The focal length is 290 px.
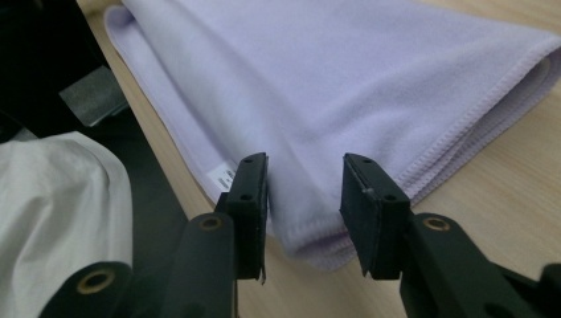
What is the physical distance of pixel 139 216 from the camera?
0.26 metres

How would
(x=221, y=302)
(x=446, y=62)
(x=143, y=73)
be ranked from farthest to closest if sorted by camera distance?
(x=143, y=73) > (x=446, y=62) > (x=221, y=302)

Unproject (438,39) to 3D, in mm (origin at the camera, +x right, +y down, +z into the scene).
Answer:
(109, -82, 196)

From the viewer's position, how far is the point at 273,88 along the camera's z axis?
21.2 cm

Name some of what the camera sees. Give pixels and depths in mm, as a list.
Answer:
- towel (344,80): 206 mm

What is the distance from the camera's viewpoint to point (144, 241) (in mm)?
243

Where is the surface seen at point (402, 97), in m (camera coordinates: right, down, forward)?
(0.076, -0.038, 0.178)

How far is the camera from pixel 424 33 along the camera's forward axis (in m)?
0.20

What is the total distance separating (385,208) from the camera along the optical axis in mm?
72

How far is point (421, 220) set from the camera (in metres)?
0.07

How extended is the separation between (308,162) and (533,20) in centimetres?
18.6

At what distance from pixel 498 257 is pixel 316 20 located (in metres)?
0.21

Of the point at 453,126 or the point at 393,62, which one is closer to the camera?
the point at 453,126

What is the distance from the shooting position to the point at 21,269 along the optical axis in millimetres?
211

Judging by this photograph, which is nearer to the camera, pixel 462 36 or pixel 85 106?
pixel 462 36

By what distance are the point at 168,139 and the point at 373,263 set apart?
18.1 centimetres

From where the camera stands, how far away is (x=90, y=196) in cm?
26.6

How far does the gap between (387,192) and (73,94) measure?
76.21 inches
